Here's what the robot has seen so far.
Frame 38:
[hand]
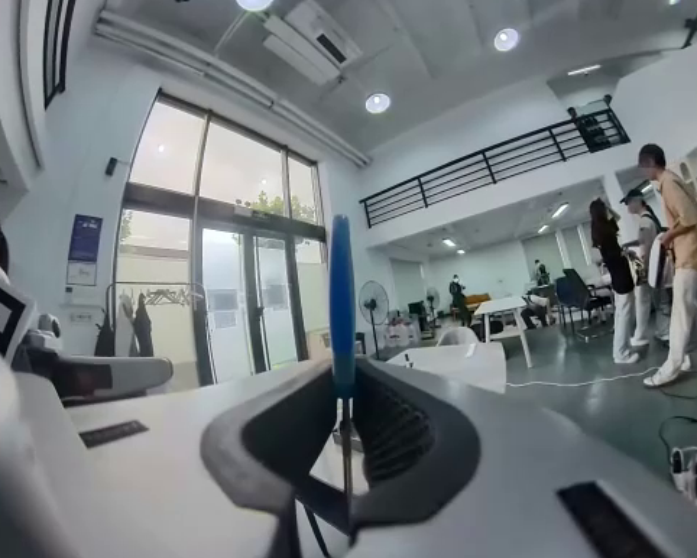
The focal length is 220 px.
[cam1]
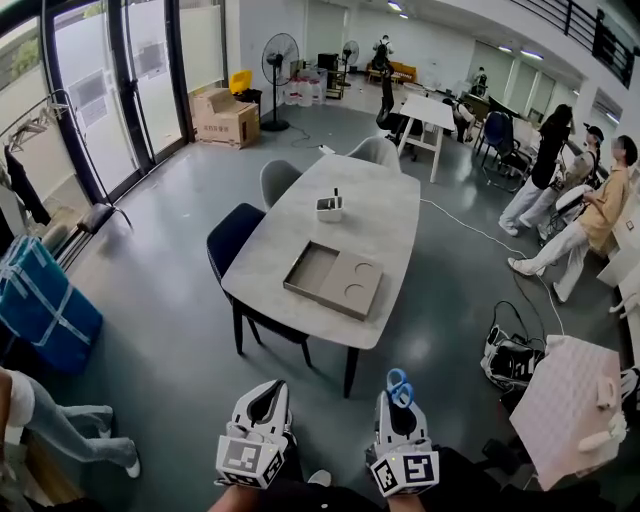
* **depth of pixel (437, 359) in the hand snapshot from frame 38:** 1.1 metres
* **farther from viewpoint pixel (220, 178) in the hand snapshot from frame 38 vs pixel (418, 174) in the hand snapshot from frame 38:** pixel (418, 174) in the hand snapshot from frame 38
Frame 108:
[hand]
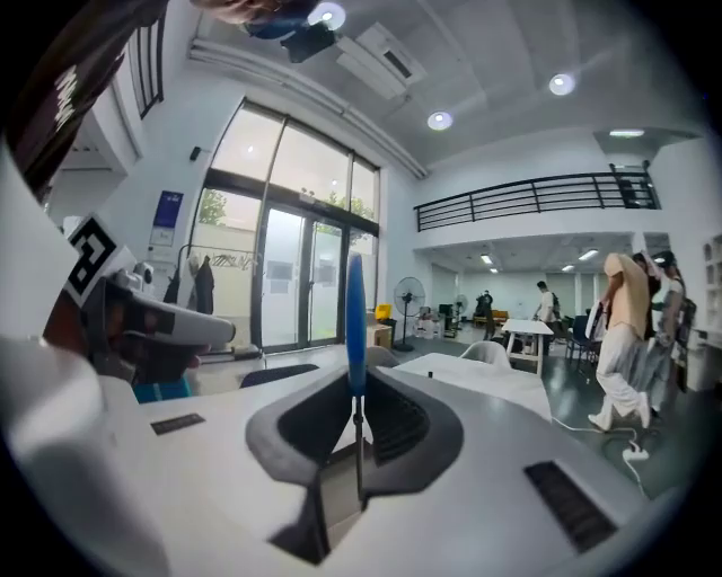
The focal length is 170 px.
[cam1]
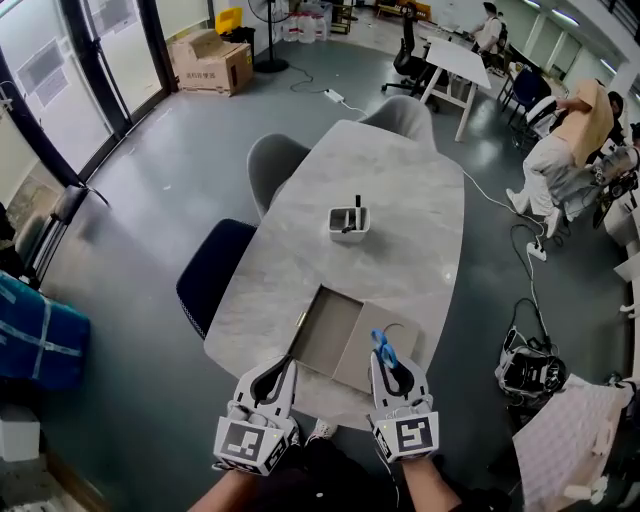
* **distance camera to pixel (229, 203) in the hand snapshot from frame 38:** 2.7 metres
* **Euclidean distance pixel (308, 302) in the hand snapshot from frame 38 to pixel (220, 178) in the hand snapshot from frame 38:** 2.4 metres
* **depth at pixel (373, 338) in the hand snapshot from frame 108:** 2.6 metres
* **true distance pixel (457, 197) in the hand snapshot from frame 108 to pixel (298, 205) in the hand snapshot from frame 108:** 3.4 metres
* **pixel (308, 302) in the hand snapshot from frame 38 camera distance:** 3.7 metres
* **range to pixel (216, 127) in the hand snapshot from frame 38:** 2.7 metres
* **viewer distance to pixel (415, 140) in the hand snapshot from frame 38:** 4.1 metres
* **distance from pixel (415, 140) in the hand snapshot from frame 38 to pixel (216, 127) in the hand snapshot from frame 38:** 3.9 metres
